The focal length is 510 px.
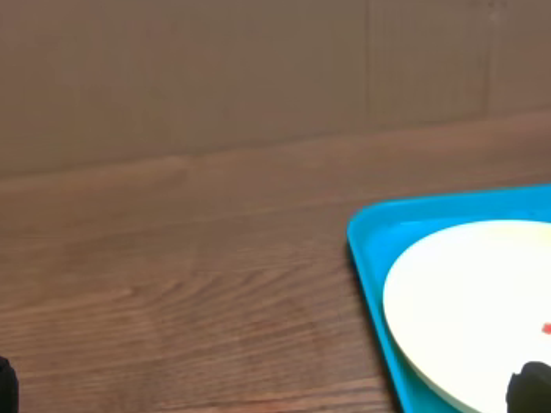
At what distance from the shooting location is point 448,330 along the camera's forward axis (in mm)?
321

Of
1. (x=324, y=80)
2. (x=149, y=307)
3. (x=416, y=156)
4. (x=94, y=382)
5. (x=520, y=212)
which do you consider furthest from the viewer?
(x=324, y=80)

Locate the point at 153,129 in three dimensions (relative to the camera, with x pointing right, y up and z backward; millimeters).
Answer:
(-148, 93, -612)

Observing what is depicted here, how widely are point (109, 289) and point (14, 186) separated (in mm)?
272

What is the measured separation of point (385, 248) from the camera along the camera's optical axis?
0.405m

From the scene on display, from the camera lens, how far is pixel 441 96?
623mm

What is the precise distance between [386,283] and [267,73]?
1.114 feet

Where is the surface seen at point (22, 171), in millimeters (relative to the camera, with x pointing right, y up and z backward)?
(-312, 43, -620)

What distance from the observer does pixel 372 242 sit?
414 millimetres

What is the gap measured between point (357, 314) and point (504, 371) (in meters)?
0.096

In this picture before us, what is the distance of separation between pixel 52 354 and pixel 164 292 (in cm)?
8.8

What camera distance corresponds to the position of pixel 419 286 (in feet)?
1.136

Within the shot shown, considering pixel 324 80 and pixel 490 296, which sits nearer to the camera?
pixel 490 296

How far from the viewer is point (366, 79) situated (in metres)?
0.605

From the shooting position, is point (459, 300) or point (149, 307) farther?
point (149, 307)

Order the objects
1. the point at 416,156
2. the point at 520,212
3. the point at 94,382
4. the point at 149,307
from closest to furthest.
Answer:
the point at 94,382, the point at 149,307, the point at 520,212, the point at 416,156

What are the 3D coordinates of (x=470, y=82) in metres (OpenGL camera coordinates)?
(0.234, 0.150, -0.617)

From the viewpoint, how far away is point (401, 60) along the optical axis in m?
0.598

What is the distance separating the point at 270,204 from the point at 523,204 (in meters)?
0.221

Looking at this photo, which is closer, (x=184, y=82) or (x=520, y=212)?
(x=520, y=212)

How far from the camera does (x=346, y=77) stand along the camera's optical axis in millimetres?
602

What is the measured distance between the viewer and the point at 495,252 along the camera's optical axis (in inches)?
14.70

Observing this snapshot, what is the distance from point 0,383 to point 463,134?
1.876 feet
